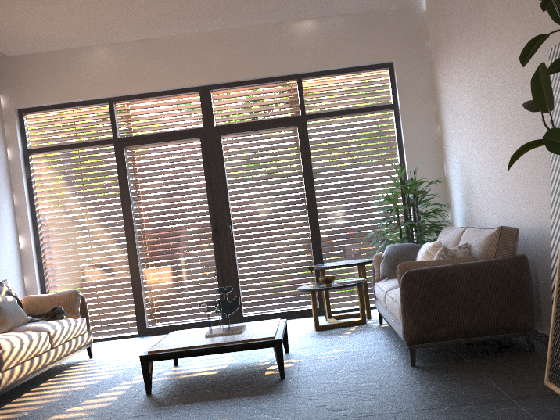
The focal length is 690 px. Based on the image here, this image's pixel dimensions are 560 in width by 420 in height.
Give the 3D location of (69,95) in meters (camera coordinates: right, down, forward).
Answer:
(-2.50, -1.36, 8.39)

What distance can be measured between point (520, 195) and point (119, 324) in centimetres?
516

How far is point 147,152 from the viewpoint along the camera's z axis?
8502 mm

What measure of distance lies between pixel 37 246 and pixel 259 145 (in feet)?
9.67

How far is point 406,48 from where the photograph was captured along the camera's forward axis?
27.0ft

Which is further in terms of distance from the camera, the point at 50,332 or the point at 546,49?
the point at 50,332

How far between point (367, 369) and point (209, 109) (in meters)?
4.45

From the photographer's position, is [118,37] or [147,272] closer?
[118,37]

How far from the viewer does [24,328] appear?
6.19 m

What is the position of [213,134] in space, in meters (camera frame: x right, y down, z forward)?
(-0.79, -0.90, 8.41)

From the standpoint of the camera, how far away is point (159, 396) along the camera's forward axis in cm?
492

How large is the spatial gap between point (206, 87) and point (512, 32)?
4165 millimetres

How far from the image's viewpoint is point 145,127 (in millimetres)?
8514

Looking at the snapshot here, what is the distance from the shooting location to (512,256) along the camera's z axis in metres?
4.84

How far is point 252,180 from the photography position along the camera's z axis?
8.45 metres

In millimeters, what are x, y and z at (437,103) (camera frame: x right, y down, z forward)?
(1853, -1247, 8169)

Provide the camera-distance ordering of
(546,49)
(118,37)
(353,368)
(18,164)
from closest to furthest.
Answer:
1. (546,49)
2. (353,368)
3. (118,37)
4. (18,164)

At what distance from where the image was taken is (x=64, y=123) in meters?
8.56

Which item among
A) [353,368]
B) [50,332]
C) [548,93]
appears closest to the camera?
[548,93]

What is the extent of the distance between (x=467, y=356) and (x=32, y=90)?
604cm

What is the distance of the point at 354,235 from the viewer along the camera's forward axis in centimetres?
838

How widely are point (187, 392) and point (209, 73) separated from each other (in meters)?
4.47

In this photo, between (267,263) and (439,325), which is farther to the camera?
(267,263)
